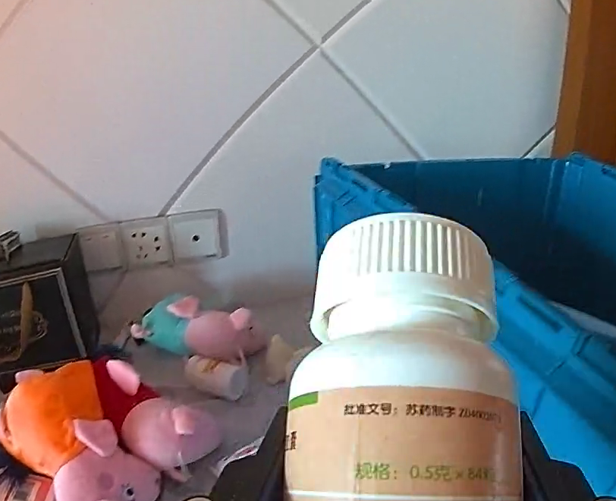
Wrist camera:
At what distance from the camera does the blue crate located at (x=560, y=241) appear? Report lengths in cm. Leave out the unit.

62

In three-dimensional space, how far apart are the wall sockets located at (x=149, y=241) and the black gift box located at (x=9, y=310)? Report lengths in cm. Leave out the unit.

25

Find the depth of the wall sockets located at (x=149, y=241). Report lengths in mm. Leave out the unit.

730

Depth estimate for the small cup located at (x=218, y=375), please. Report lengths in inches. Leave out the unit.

23

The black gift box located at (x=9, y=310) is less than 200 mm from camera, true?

no

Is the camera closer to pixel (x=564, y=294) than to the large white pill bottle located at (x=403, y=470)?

no

